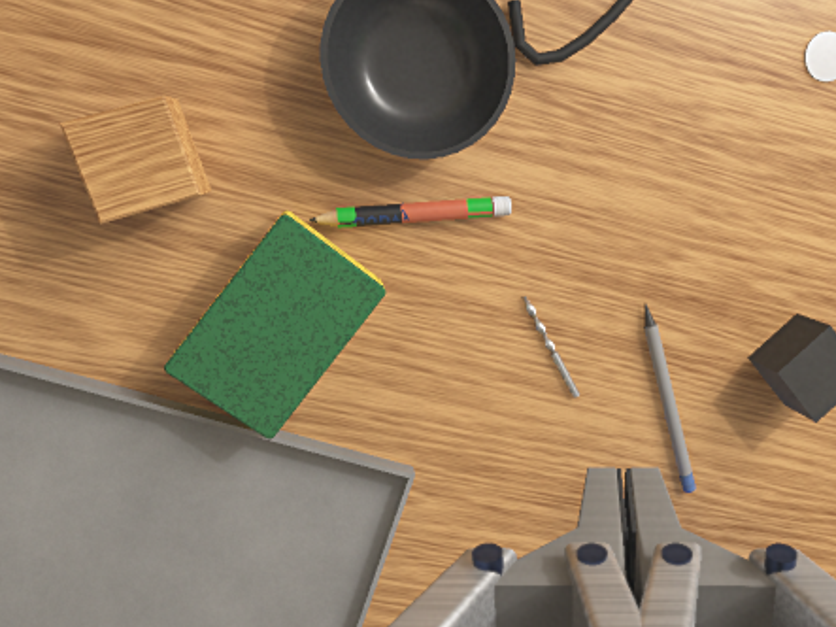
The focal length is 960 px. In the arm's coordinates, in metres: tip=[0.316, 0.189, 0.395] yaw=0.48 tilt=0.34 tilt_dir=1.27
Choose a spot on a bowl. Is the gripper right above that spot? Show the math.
Bowl: pixel (418, 57)
Going straight down, the gripper lands at: (432, 282)
Gap right in the picture ≈ -0.004 m
Gap up in the picture ≈ 0.102 m
Picture right, in the arm's axes = (cos(yaw), sin(yaw)) = (cos(0.48), sin(0.48)) = (0.887, 0.462)
Picture up, in the arm's axes = (-sin(yaw), cos(yaw)) = (-0.462, 0.887)
Move = gap right * picture right + gap up * picture up = -0.004 * (0.887, 0.462) + 0.102 * (-0.462, 0.887) = (-0.051, 0.089) m
Goal = tip + move = (0.316, 0.189) + (-0.051, 0.089) = (0.265, 0.278) m
Length of the move = sqrt((-0.051)^2 + 0.089^2) = 0.103 m
Lined up (within 0.02 m)? 0.103 >= 0.02, so no
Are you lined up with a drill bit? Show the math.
Drill bit: pixel (551, 348)
Going straight down, the gripper lands at: (432, 282)
Gap right in the picture ≈ 0.058 m
Gap up in the picture ≈ -0.034 m
Picture right, in the arm's axes = (cos(yaw), sin(yaw)) = (cos(0.48), sin(0.48)) = (0.887, 0.462)
Picture up, in the arm's axes = (-sin(yaw), cos(yaw)) = (-0.462, 0.887)
Move = gap right * picture right + gap up * picture up = 0.058 * (0.887, 0.462) + (-0.034) * (-0.462, 0.887) = (0.067, -0.003) m
Goal = tip + move = (0.316, 0.189) + (0.067, -0.003) = (0.383, 0.186) m
Length of the move = sqrt(0.067^2 + (-0.003)^2) = 0.067 m
Lined up (within 0.02 m)? 0.067 >= 0.02, so no
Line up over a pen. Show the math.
Pen: pixel (416, 212)
Going straight down, the gripper lands at: (432, 282)
Gap right in the picture ≈ -0.008 m
Gap up in the picture ≈ 0.035 m
Picture right, in the arm's axes = (cos(yaw), sin(yaw)) = (cos(0.48), sin(0.48)) = (0.887, 0.462)
Picture up, in the arm's axes = (-sin(yaw), cos(yaw)) = (-0.462, 0.887)
Move = gap right * picture right + gap up * picture up = -0.008 * (0.887, 0.462) + 0.035 * (-0.462, 0.887) = (-0.023, 0.027) m
Goal = tip + move = (0.316, 0.189) + (-0.023, 0.027) = (0.293, 0.216) m
Length of the move = sqrt((-0.023)^2 + 0.027^2) = 0.035 m
Already lined up (within 0.02 m)? 0.035 >= 0.02, so no
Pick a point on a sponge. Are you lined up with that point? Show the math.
Sponge: pixel (276, 325)
Going straight down, the gripper lands at: (432, 282)
Gap right in the picture ≈ -0.072 m
Gap up in the picture ≈ -0.012 m
Picture right, in the arm's axes = (cos(yaw), sin(yaw)) = (cos(0.48), sin(0.48)) = (0.887, 0.462)
Picture up, in the arm's axes = (-sin(yaw), cos(yaw)) = (-0.462, 0.887)
Move = gap right * picture right + gap up * picture up = -0.072 * (0.887, 0.462) + (-0.012) * (-0.462, 0.887) = (-0.058, -0.044) m
Goal = tip + move = (0.316, 0.189) + (-0.058, -0.044) = (0.258, 0.145) m
Length of the move = sqrt((-0.058)^2 + (-0.044)^2) = 0.073 m
Lined up (within 0.02 m)? 0.073 >= 0.02, so no
